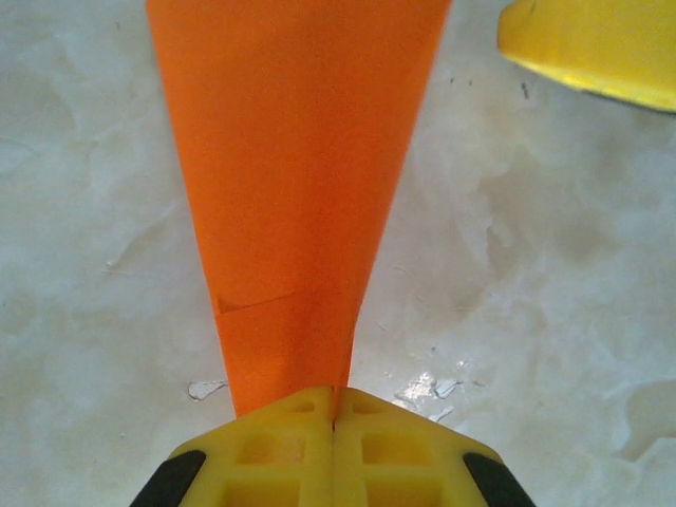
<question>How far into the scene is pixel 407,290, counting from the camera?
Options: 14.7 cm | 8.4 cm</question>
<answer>14.7 cm</answer>
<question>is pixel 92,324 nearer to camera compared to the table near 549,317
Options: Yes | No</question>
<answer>Yes</answer>
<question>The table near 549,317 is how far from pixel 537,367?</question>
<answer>2.0 cm</answer>
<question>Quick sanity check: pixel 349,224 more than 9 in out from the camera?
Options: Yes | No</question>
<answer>No</answer>
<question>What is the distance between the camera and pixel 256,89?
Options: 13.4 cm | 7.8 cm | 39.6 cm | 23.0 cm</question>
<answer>13.4 cm</answer>
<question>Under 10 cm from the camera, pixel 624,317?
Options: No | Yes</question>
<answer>No</answer>
